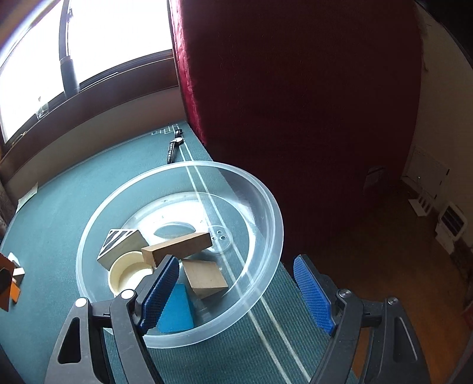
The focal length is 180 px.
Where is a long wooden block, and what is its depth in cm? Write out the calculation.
Location: (177, 248)
Edges: (174, 238), (180, 259)
Size in pixels = √((180 - 174)² + (259 - 238)²) = 22 px
Real size ≈ 1.8 cm
Depth = focal length · real size / size in pixels = 180 · 1.8 / 22 = 14.7 cm
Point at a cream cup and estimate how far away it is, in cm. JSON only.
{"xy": [130, 273], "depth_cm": 14.7}
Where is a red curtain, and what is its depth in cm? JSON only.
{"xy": [296, 103], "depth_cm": 40.2}
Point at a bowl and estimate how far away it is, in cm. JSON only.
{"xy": [266, 201], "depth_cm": 17.8}
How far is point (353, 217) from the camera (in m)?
0.945
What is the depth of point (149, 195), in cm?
24.0
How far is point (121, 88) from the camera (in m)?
0.413
